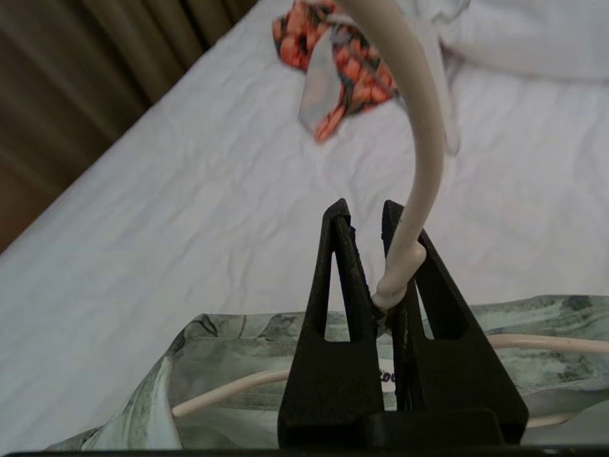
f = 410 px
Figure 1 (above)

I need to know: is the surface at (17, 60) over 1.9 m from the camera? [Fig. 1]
no
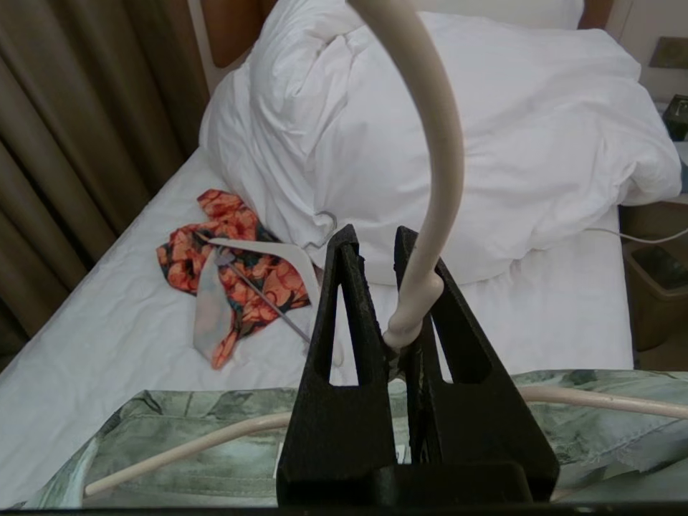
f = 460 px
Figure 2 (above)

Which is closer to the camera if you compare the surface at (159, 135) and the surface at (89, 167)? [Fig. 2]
surface at (89, 167)
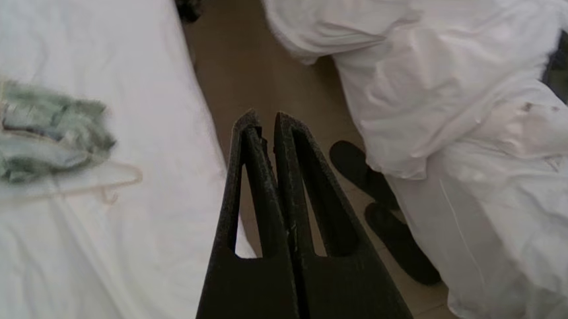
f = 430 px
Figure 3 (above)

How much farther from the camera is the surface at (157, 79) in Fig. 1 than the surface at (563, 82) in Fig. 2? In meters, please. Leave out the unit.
0.60
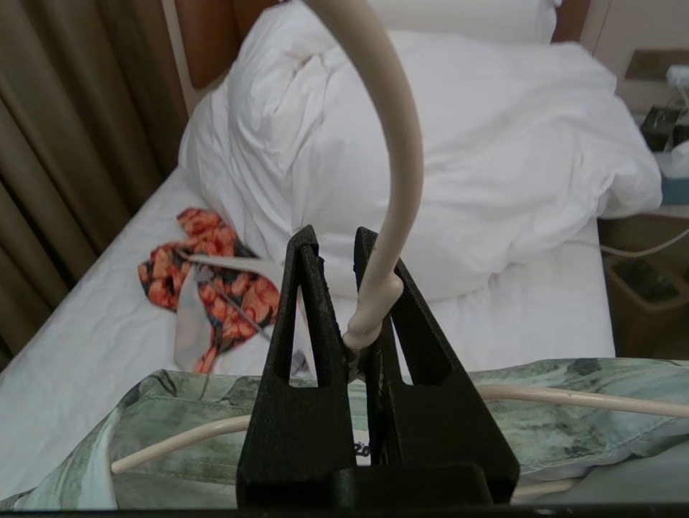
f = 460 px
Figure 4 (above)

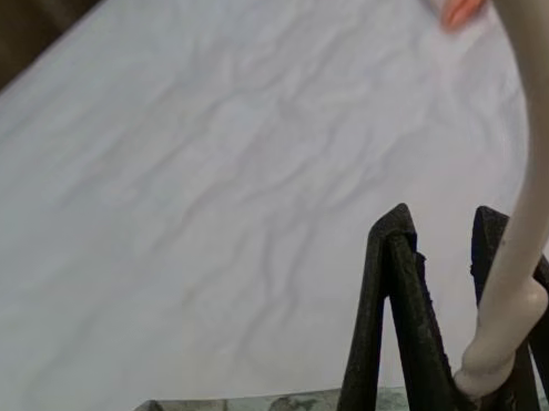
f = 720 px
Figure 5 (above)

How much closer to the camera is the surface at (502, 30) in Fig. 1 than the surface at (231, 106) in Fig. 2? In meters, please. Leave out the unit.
0.55
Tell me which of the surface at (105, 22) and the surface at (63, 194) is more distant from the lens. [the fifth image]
surface at (105, 22)
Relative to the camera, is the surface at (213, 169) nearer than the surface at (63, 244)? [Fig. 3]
no
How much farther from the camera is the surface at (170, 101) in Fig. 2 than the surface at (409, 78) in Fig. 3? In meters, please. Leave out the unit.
1.21
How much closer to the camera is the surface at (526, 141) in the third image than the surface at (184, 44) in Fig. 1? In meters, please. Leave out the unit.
0.79
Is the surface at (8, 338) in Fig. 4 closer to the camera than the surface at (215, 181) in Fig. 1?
no
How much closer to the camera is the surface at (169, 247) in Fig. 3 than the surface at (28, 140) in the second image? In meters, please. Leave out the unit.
0.87
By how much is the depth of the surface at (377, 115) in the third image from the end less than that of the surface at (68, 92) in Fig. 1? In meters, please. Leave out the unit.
0.60
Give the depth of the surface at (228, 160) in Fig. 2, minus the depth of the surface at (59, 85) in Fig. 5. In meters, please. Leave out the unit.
0.32
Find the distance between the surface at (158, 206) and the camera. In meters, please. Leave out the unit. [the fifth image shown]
0.68
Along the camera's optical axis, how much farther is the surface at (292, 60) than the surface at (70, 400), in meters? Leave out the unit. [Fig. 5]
0.15
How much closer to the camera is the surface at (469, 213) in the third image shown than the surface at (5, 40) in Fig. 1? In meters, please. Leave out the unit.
0.51
